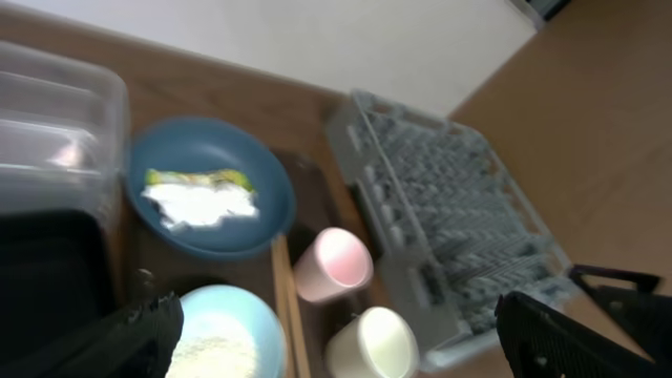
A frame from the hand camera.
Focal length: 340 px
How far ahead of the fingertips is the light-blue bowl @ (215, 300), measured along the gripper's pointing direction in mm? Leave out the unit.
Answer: 188
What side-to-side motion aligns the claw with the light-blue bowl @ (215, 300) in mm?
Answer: left: 124
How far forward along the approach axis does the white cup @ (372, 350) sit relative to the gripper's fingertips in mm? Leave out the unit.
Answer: 185
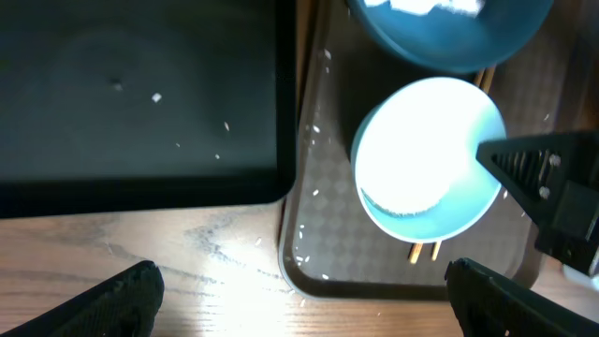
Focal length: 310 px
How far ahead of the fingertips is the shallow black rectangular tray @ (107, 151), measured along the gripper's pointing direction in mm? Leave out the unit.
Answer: 150
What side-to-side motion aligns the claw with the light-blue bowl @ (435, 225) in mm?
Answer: right: 112
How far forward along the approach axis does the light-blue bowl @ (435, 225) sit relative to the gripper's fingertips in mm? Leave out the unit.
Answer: 135
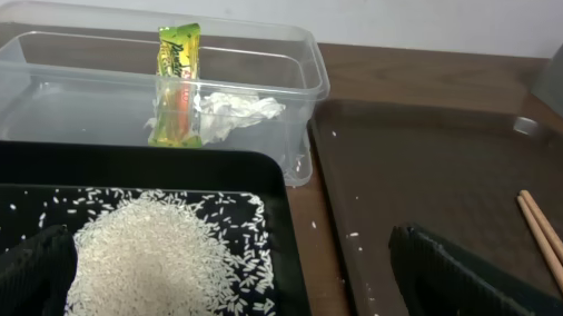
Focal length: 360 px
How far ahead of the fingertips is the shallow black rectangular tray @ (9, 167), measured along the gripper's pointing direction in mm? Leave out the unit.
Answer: 180
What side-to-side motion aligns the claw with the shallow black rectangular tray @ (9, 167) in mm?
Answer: left: 185
